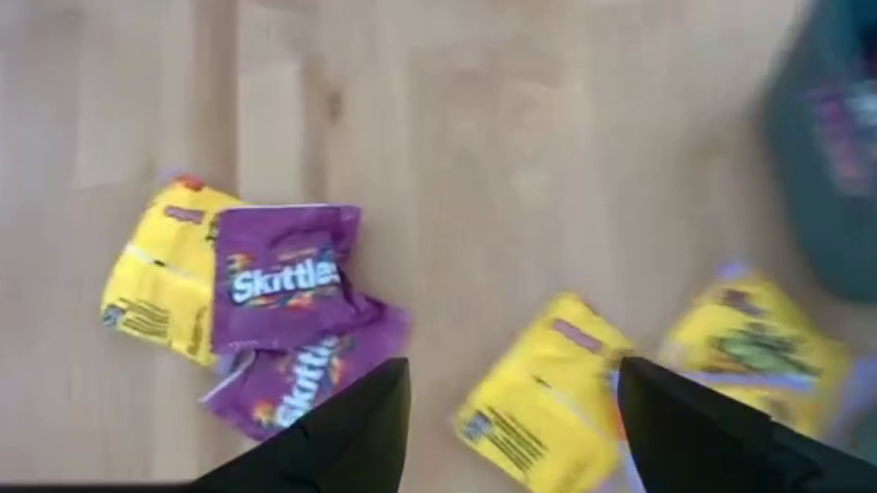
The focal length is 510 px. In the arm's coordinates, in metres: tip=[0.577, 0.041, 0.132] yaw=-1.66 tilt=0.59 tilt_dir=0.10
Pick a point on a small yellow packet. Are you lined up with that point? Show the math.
Small yellow packet: at (537, 415)
Where the gripper would land: (526, 387)
Offset right in the picture ≈ 0.004 m
Offset up in the picture ≈ -0.012 m
Picture right, in the arm's axes = (cos(yaw), sin(yaw)) = (cos(-1.66), sin(-1.66)) = (-0.089, -0.996)
Picture up, in the arm's axes = (-sin(yaw), cos(yaw)) = (0.996, -0.089)
Move = offset right × picture right + offset up × picture up = 0.004 × (-0.089, -0.996) + (-0.012) × (0.996, -0.089) = (-0.012, -0.003) m
Target = tip + move = (0.577, 0.041) + (-0.012, -0.003) = (0.565, 0.038) m
Length of the move = √((-0.012)² + (-0.003)²) = 0.012 m
Lined up (within 0.02 m)? 0.012 < 0.02, so yes
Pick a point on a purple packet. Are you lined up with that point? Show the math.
Purple packet: at (274, 386)
Where the gripper would land: (526, 387)
Offset right in the picture ≈ -0.115 m
Offset up in the picture ≈ 0.001 m
Picture right, in the arm's axes = (cos(yaw), sin(yaw)) = (cos(-1.66), sin(-1.66)) = (-0.089, -0.996)
Picture up, in the arm's axes = (-sin(yaw), cos(yaw)) = (0.996, -0.089)
Move = offset right × picture right + offset up × picture up = -0.115 × (-0.089, -0.996) + 0.001 × (0.996, -0.089) = (0.011, 0.114) m
Target = tip + move = (0.577, 0.041) + (0.011, 0.114) = (0.588, 0.155) m
Length of the move = √(0.011² + 0.114²) = 0.115 m
Lined up (within 0.02 m)? 0.115 ≥ 0.02, so no
